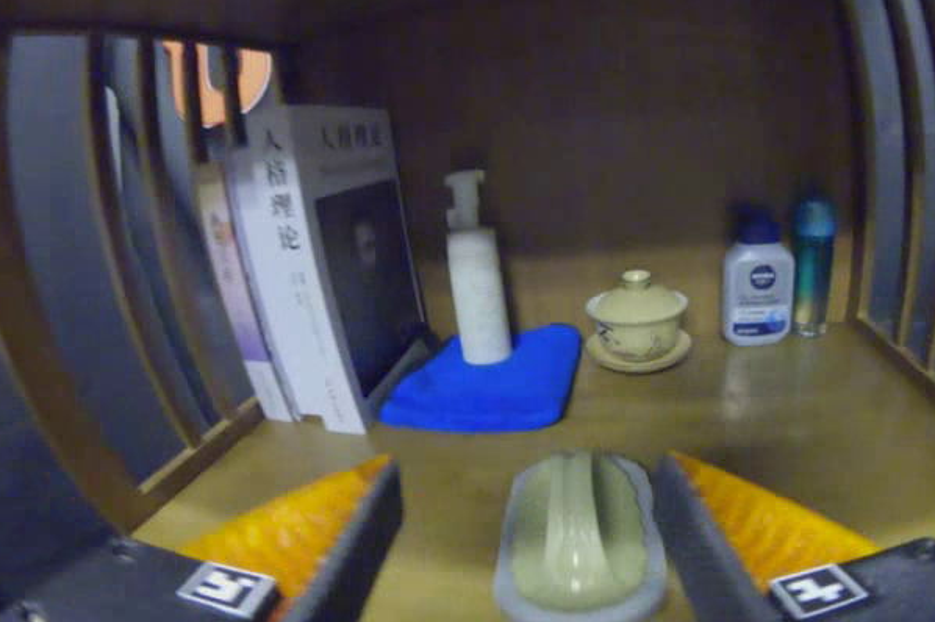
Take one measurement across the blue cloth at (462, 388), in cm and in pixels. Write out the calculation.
True span ≈ 14.5 cm
Endpoints: (389, 399), (574, 372)
Span in the image = √((574 − 389)² + (399 − 372)²) = 187 px
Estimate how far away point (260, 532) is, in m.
0.089
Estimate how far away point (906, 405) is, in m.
0.274
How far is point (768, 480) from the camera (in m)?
0.241
